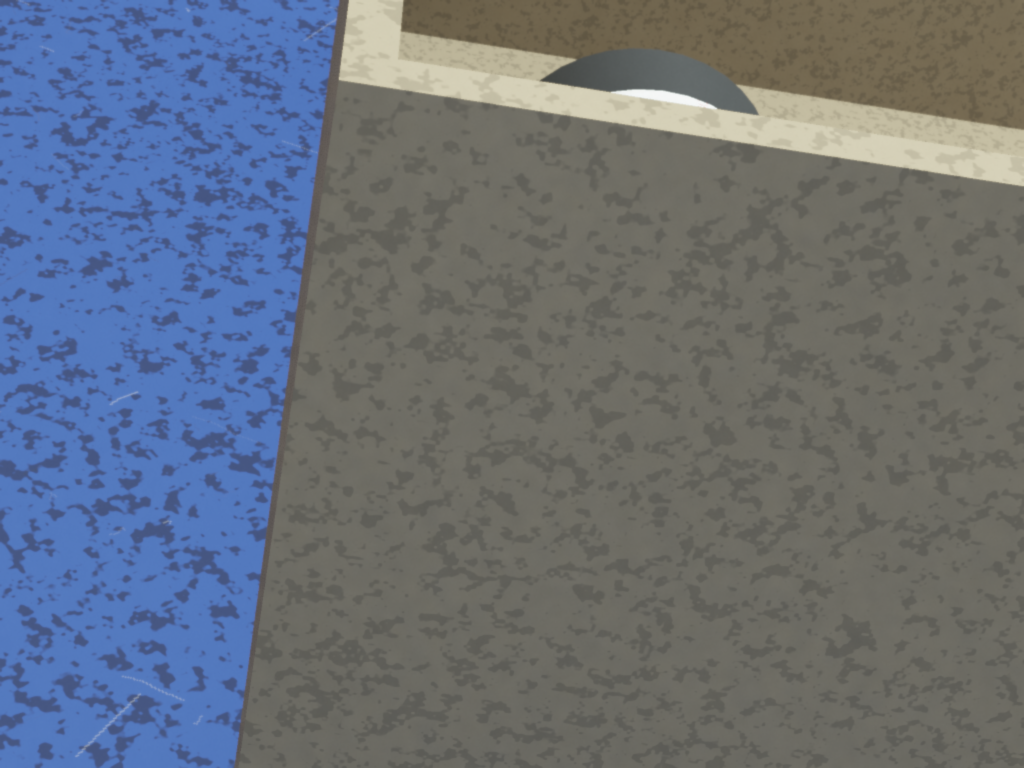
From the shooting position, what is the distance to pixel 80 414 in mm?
374

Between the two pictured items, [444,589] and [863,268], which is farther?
[444,589]

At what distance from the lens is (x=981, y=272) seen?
0.547 ft

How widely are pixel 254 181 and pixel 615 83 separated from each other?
9.1 centimetres

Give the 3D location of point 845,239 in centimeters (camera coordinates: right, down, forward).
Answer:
(2.6, -1.1, 16.5)

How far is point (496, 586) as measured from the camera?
189 mm

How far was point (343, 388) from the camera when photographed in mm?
175

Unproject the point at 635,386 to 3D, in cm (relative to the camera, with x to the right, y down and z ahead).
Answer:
(1.0, 0.0, 17.4)

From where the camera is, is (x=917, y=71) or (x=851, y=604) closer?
(x=851, y=604)

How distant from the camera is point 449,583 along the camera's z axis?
189mm

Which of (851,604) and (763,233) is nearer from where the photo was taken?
(763,233)

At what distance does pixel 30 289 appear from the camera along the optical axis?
398 millimetres

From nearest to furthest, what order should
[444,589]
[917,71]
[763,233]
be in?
[763,233], [444,589], [917,71]

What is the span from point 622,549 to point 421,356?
0.092 feet

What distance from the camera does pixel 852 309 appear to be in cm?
16.9

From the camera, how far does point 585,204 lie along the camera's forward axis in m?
0.163

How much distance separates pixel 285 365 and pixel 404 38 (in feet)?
0.402

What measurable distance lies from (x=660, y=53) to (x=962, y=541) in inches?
8.72

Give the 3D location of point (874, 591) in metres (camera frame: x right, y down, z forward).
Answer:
(0.033, 0.019, 0.190)

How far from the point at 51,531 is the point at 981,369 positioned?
214 mm

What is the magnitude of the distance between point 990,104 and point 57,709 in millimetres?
284

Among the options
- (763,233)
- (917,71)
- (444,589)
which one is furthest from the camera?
(917,71)

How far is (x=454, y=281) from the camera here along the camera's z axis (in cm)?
16.7
